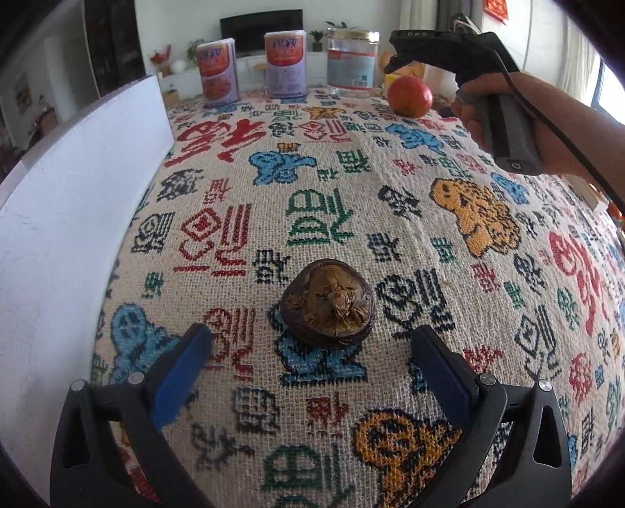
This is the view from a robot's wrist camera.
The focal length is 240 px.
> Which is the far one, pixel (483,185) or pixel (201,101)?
pixel (201,101)
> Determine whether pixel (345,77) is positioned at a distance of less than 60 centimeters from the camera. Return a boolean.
true
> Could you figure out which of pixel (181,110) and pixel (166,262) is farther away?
pixel (181,110)
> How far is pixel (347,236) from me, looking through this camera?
15.1 centimeters
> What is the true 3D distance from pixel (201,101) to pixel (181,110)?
5.0 centimeters
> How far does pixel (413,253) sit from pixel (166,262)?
15.9 centimeters
